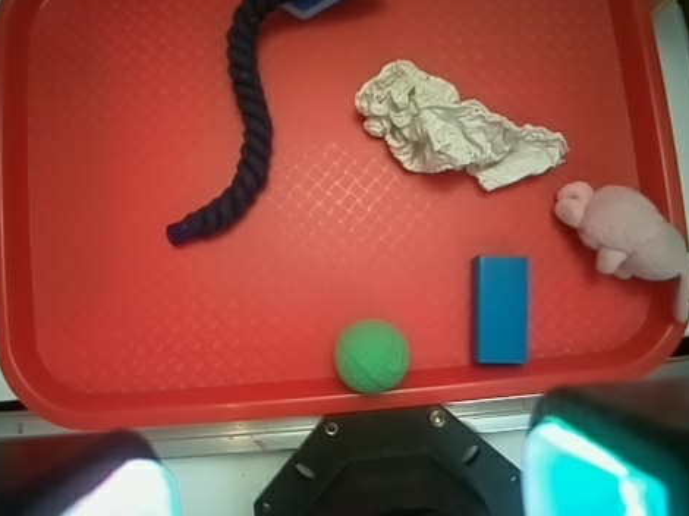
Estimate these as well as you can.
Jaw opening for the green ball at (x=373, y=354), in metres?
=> 0.039 m
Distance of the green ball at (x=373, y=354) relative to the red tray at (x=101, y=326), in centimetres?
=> 15.9 cm
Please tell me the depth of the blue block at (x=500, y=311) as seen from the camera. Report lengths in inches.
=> 10.6 in
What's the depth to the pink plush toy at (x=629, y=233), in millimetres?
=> 252 mm
